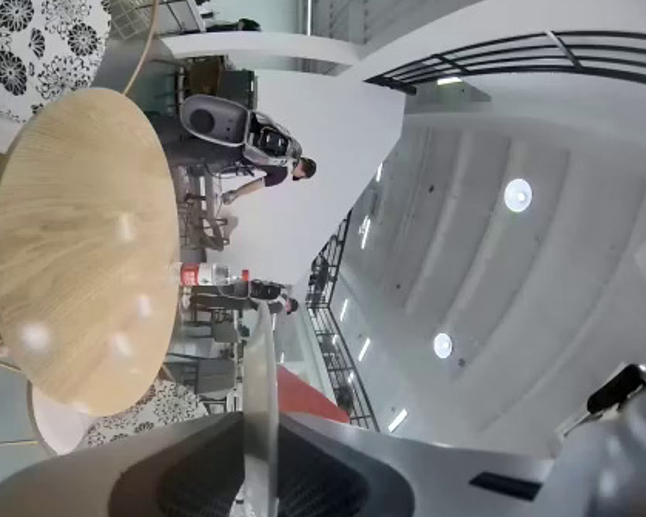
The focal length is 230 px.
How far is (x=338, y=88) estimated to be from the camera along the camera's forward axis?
345.3 centimetres

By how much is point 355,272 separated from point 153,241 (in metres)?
8.367

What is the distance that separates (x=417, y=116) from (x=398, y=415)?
7.531 meters

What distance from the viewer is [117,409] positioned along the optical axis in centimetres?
21.9

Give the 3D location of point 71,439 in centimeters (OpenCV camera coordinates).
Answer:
(-56.6, 41.5, 23.2)

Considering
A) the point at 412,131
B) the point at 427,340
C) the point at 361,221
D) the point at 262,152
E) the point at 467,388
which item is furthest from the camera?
the point at 361,221

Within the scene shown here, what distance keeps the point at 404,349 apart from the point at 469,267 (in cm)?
264.6

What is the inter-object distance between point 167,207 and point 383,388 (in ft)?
24.114

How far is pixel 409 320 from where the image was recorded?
6.222 m

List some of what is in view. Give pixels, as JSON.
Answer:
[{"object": "wedge", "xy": [310, 394]}, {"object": "plate", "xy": [258, 414]}]

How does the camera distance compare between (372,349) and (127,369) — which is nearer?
(127,369)

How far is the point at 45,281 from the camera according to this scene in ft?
0.404

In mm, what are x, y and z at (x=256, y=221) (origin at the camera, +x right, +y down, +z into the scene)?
(-1080, -643, 3813)

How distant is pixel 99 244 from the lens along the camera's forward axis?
8.81 inches

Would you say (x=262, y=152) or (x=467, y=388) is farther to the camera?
(x=467, y=388)

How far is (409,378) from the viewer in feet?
18.609

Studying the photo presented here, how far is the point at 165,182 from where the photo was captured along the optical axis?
47.8 cm

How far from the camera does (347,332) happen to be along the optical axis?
8271 millimetres
